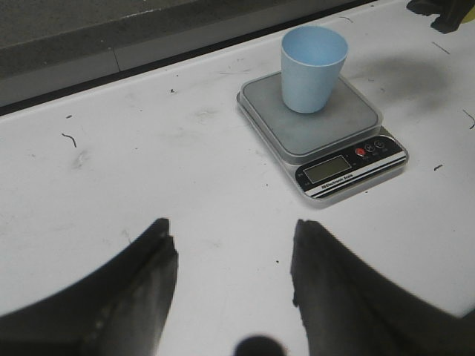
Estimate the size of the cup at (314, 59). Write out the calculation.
Real size: about 9.9 cm
Endpoints: (314, 26), (314, 111)
Size in the image = 111 - 26 = 85 px
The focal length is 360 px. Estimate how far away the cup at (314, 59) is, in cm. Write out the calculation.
Distance = focal length * real size / size in the image = 360 * 9.9 / 85 = 41.9 cm
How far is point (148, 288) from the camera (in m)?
0.090
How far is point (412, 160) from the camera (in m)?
0.459
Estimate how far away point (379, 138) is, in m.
0.453
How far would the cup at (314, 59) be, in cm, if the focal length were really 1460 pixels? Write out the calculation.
Distance = focal length * real size / size in the image = 1460 * 9.9 / 85 = 170.0 cm
